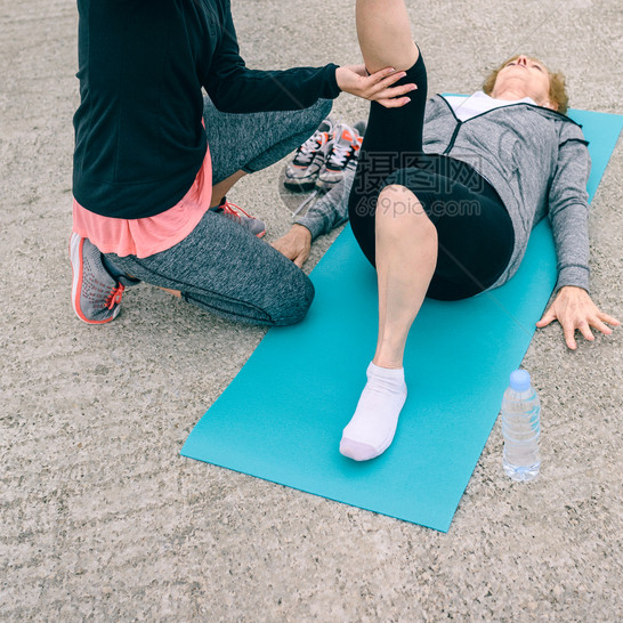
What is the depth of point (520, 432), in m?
2.04
